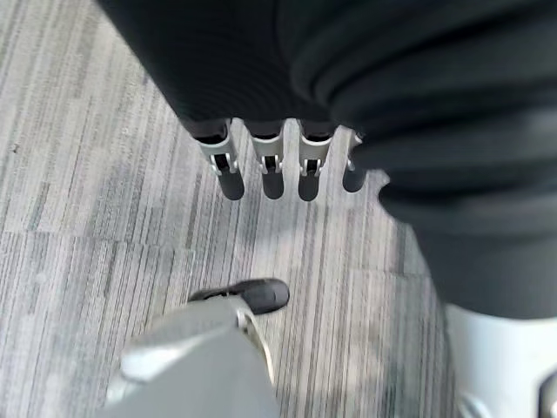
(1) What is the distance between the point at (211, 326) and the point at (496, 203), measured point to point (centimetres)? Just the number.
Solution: 22.7
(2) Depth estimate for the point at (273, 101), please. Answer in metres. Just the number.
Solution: 0.081
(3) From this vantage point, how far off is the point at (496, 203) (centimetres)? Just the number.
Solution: 4.9
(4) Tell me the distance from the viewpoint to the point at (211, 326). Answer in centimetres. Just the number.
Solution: 22.7
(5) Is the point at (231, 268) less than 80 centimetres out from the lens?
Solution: yes
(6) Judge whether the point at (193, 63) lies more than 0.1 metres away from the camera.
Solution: no
